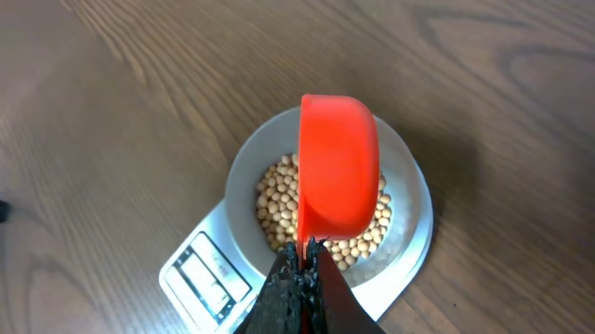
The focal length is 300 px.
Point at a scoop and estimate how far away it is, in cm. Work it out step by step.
Position in the image: (339, 165)
Endpoints: (337, 237), (340, 96)
Size in the image = √((340 - 337)² + (237 - 96)²) = 141 px
Real size ≈ 5.4 cm
Depth = focal length · real size / size in the image = 300 · 5.4 / 141 = 11.5 cm
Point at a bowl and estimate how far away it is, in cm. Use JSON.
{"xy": [271, 143], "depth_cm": 21.7}
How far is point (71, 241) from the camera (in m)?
0.312
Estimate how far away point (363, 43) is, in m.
0.312
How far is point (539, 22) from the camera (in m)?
0.275
